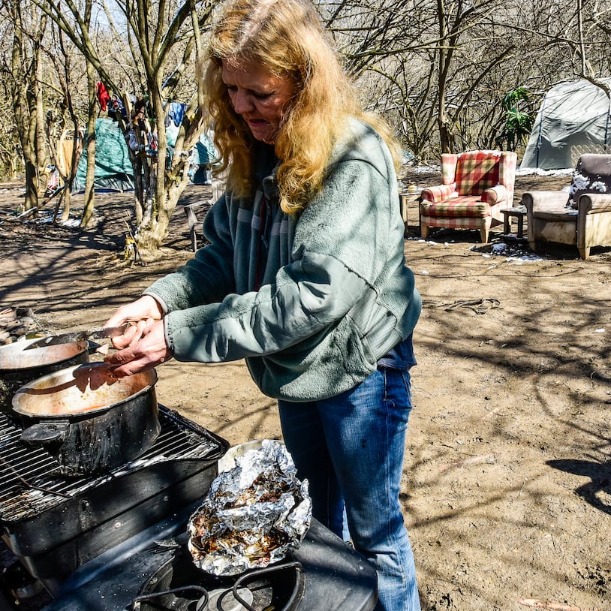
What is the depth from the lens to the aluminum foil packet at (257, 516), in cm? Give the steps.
Opposite edges: (262, 441), (262, 567)
Physical span parallel to the image plane ≈ 27.9 cm
Span in pixels = 567 − 441 = 126 px
Focal length ≈ 610 px
Distance = focal length × physical span / span in pixels = 610 × 27.9 / 126 = 135.1 cm
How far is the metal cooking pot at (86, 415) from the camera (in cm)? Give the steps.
Opposite edges: (12, 408), (158, 408)
Physical span parallel to the image plane ≈ 35.6 cm
Span in pixels = 158 − 12 = 146 px
Distance = focal length × physical span / span in pixels = 610 × 35.6 / 146 = 148.7 cm
